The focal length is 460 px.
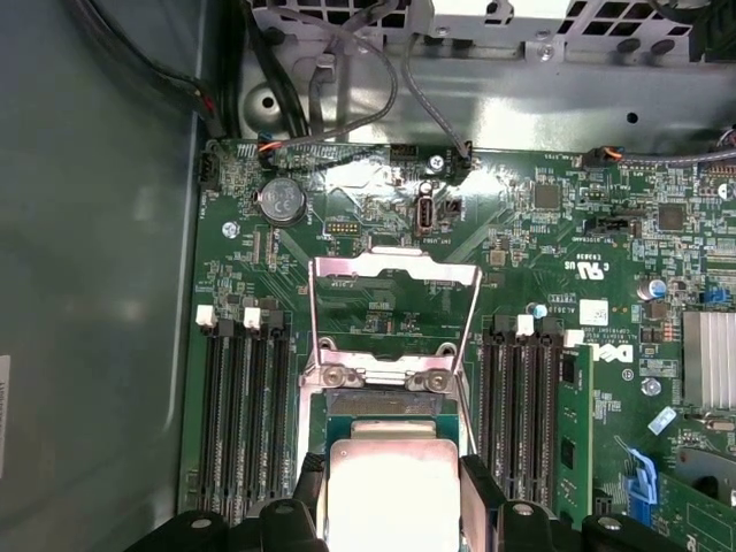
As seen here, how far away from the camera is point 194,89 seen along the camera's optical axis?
0.186m

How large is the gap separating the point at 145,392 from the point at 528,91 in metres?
0.226

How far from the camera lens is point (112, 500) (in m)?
0.157

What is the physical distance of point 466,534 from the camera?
13.3 centimetres

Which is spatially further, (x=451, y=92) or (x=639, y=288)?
(x=451, y=92)

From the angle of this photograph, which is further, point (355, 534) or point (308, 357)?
point (308, 357)

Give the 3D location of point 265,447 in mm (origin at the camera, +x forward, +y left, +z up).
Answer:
(203, 46, -75)

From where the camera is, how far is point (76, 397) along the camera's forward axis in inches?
5.29

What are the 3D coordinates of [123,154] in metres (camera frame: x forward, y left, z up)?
(0.154, 0.084, 0.043)

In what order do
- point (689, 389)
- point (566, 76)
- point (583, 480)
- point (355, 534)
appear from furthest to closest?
point (566, 76) → point (689, 389) → point (583, 480) → point (355, 534)

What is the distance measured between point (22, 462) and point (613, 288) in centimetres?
22.6

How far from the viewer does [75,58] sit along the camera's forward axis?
0.415ft

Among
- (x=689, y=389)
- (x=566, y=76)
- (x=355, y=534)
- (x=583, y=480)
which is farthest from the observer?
(x=566, y=76)

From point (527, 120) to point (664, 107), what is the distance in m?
0.070

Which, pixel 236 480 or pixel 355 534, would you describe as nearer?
pixel 355 534

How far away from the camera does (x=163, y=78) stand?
0.159 m

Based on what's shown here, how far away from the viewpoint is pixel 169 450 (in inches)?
7.82

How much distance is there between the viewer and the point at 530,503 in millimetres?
105

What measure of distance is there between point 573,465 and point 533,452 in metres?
0.021

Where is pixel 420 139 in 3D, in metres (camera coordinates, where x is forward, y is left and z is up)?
(0.228, -0.026, 0.071)

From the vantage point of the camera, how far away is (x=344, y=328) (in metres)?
0.208

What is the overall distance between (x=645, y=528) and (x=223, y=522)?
0.092 metres

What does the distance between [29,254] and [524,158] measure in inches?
7.67
